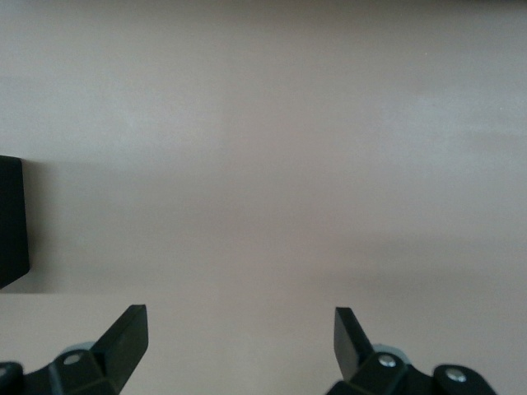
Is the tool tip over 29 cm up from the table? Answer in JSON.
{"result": true}
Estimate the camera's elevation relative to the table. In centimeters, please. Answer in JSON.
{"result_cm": 58.9}
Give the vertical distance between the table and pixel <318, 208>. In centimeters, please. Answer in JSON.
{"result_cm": 0.0}
